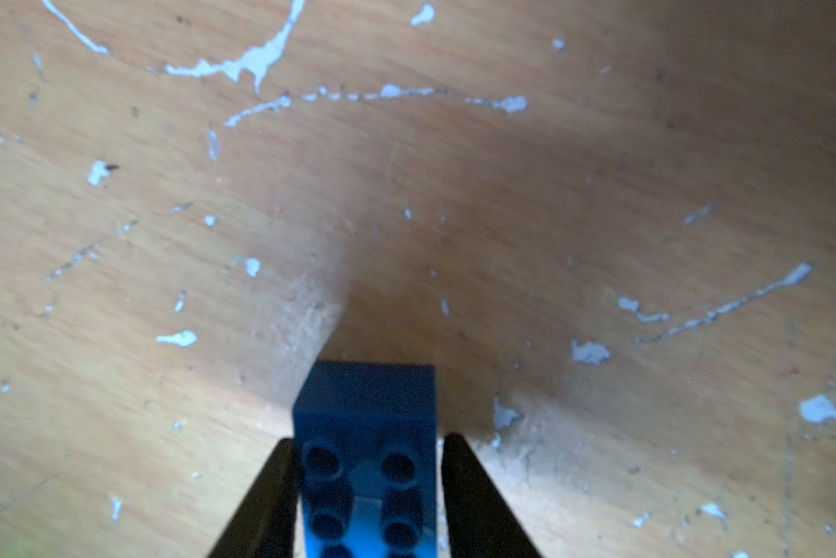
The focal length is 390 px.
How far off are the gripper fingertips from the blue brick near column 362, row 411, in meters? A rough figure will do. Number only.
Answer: 0.02
